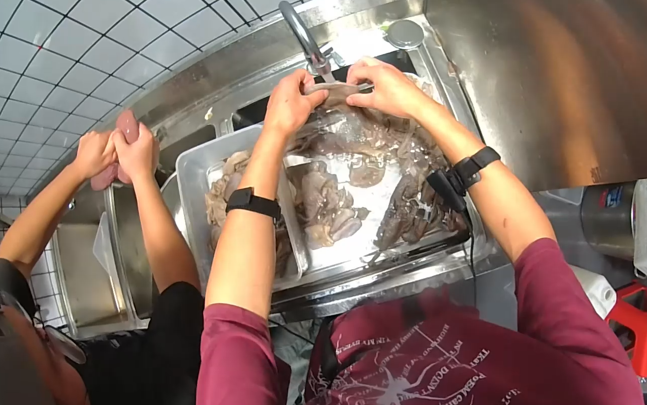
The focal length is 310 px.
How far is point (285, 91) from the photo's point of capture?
0.42 meters

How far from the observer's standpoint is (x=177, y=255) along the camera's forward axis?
0.53 meters

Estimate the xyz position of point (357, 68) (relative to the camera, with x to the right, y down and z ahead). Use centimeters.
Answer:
(4.9, -20.0, 43.2)

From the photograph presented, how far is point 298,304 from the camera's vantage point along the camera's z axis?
0.64m

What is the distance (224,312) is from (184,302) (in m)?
0.20

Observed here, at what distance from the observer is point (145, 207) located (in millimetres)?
533

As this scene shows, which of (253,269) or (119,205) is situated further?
(119,205)

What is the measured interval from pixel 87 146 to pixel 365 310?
629 millimetres

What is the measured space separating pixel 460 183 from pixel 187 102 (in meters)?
0.66

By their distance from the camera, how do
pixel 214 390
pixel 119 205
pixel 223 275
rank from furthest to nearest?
pixel 119 205
pixel 223 275
pixel 214 390

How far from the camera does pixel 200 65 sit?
642 mm

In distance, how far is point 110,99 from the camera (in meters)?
0.63

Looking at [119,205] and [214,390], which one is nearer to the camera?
[214,390]

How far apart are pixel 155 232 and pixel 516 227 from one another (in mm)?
596

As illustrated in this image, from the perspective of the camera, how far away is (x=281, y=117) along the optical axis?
41.1 centimetres

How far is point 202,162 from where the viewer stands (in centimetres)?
70.7

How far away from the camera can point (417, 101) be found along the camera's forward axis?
398 millimetres

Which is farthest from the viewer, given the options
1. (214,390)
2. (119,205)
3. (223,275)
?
(119,205)

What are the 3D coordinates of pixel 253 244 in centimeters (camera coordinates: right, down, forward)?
(-8.3, 4.8, 35.7)

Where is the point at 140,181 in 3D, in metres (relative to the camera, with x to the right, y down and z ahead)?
(-0.359, -0.042, 0.529)

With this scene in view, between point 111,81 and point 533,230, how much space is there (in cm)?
86.3

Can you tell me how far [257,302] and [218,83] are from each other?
0.62 metres
